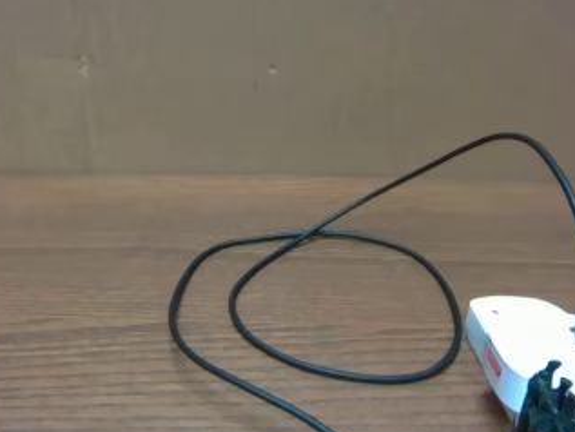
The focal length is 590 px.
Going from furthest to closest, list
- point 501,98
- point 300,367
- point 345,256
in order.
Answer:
point 501,98 → point 345,256 → point 300,367

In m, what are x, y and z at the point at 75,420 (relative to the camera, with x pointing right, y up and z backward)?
(-0.120, -0.115, -0.324)

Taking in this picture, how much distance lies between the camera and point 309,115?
0.612 m

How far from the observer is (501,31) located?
58.4cm

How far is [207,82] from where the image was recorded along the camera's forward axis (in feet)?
1.944

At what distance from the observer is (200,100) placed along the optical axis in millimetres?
601

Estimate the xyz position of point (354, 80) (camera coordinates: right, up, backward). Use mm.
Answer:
(66, 136, -598)

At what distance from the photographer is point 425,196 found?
1.974 ft

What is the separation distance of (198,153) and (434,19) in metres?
0.271

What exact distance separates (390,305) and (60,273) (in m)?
0.254

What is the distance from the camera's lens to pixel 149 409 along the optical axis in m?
0.334

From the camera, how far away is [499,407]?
0.354 m

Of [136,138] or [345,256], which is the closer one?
[345,256]

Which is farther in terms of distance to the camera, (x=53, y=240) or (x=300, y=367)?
(x=53, y=240)

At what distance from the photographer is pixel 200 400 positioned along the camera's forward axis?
34.4 cm

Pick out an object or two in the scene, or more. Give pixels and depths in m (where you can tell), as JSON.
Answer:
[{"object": "cable", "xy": [329, 302]}, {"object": "cardboard wall", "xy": [238, 22], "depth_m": 0.569}]

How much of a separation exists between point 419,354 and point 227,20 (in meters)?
0.361

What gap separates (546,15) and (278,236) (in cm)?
33.6
